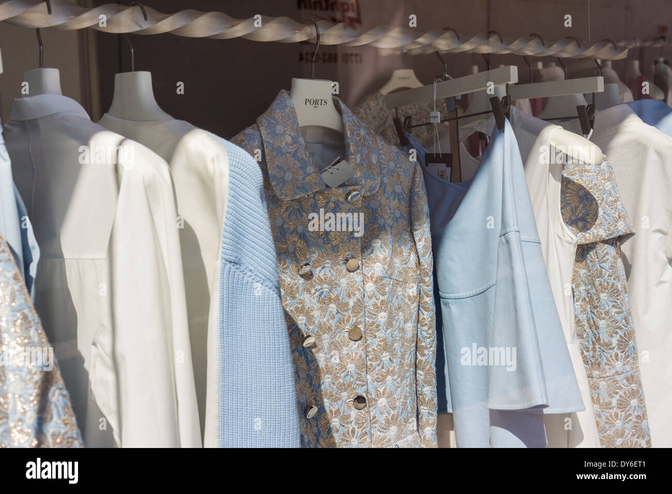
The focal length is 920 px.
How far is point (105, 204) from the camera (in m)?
1.494
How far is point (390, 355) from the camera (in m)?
1.808
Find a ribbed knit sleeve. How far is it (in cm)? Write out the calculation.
Location: (251, 321)
Opposite edges: (241, 149), (259, 445)
Size in pixels = √((259 - 241)² + (445 - 149)²) = 297 px
Physical size ≈ 47.2 cm
Distance = focal length · physical size / size in pixels = 920 · 47.2 / 297 = 146.2 cm
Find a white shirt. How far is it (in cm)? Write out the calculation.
Location: (107, 274)
Opposite edges: (59, 96), (153, 444)
Size in pixels = √((153 - 59)² + (444 - 96)²) = 360 px
Physical size ≈ 56.8 cm
Distance = focal length · physical size / size in pixels = 920 · 56.8 / 360 = 145.2 cm
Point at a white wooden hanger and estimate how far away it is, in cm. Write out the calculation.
Location: (315, 97)
Opposite edges: (314, 22), (320, 125)
Size in pixels = √((320 - 314)² + (125 - 22)²) = 103 px
Physical size ≈ 20.5 cm
Distance = focal length · physical size / size in pixels = 920 · 20.5 / 103 = 183.1 cm
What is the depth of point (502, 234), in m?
1.772
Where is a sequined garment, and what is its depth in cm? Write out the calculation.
Location: (353, 284)
Opposite edges: (284, 91), (385, 446)
Size in pixels = √((385 - 284)² + (446 - 91)²) = 369 px
Physical size ≈ 71.1 cm
Distance = focal length · physical size / size in pixels = 920 · 71.1 / 369 = 177.3 cm
